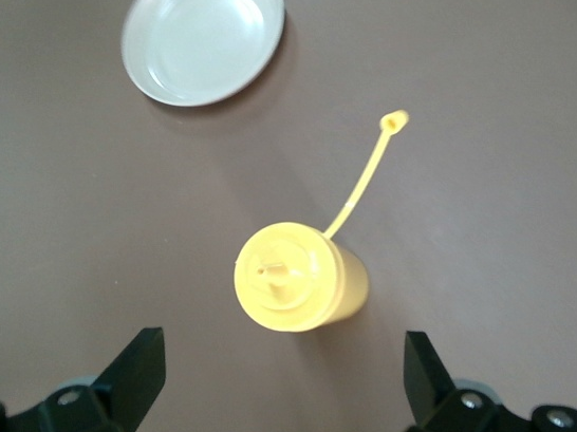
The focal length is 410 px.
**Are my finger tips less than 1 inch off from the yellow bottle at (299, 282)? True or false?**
false

